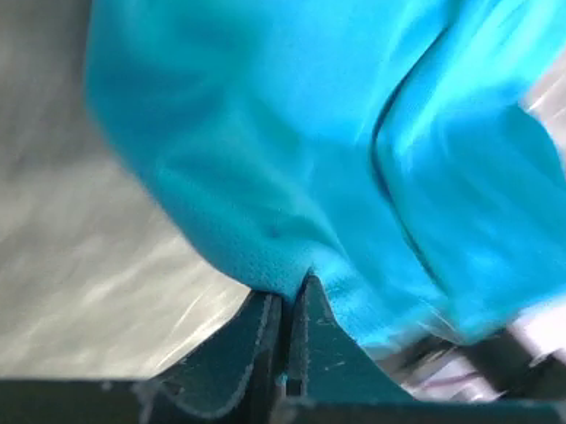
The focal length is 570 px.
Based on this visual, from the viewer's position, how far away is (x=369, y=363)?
0.09 metres

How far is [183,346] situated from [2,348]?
8.6 cm

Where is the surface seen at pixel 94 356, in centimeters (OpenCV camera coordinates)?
(-7.5, 5.8, 23.1)

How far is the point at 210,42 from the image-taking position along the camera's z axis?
6.06 inches

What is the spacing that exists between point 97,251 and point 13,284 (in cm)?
2.6

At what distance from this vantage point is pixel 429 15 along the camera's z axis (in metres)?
0.19

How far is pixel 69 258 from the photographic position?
184mm

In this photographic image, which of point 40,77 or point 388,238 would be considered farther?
point 388,238

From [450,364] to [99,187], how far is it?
0.50 meters

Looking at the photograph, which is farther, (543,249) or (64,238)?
(543,249)

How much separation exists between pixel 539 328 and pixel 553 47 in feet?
2.19

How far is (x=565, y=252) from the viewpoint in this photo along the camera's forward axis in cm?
21.2

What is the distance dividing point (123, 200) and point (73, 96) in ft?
0.14

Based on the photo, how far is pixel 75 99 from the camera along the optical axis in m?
0.15

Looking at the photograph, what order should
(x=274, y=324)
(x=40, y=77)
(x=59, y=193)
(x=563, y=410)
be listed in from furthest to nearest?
(x=59, y=193) → (x=40, y=77) → (x=274, y=324) → (x=563, y=410)

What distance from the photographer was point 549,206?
0.23m

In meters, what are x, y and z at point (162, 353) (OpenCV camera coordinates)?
(-0.054, 0.064, 0.261)

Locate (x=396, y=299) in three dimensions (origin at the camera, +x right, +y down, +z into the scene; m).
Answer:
(0.039, 0.030, 0.193)

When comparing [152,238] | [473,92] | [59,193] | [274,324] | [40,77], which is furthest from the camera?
[473,92]

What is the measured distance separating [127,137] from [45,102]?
0.02 meters

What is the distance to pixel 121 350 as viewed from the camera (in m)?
0.24

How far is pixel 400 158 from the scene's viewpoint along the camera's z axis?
222 millimetres

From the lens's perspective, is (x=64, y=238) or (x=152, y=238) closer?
(x=64, y=238)
